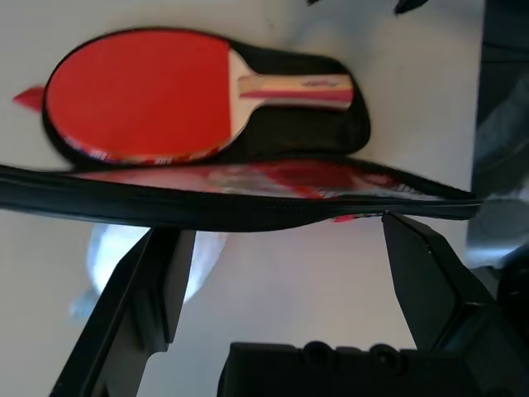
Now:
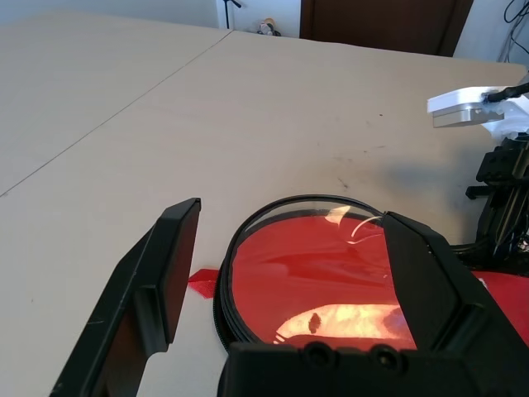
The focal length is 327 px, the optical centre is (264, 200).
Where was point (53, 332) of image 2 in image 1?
out of view
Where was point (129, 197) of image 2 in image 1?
[3, 38]
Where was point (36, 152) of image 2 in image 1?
out of view
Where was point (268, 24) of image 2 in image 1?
out of view
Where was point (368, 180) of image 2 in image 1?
[282, 30]
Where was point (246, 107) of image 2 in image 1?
out of view
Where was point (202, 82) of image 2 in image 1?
out of view
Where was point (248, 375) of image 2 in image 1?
on the gripper
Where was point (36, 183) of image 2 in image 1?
out of view
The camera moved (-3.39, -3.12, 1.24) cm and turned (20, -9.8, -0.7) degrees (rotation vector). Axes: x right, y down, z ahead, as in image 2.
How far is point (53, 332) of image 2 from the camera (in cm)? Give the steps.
Same point in image 1: out of view, so can't triangulate
Depth ~ 25.5 cm
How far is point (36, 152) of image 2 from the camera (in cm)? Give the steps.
Same point in image 1: out of view, so can't triangulate
Depth ~ 42.5 cm
